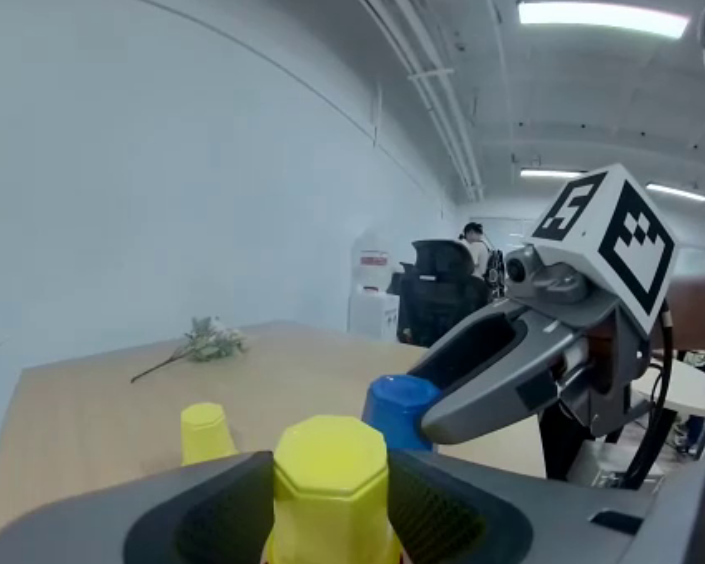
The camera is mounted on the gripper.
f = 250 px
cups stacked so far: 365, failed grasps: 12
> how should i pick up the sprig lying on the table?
grip it gently by the stem so you don't crush the leafy end.
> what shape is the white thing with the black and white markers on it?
like a cube
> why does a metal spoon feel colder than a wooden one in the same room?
metal conducts heat away from your hand faster than wood does.
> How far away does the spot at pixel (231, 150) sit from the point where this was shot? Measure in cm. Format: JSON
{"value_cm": 100.3}
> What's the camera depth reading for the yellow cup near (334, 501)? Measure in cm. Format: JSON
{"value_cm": 6.5}
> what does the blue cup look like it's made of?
probably plastic
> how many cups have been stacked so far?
365 cups
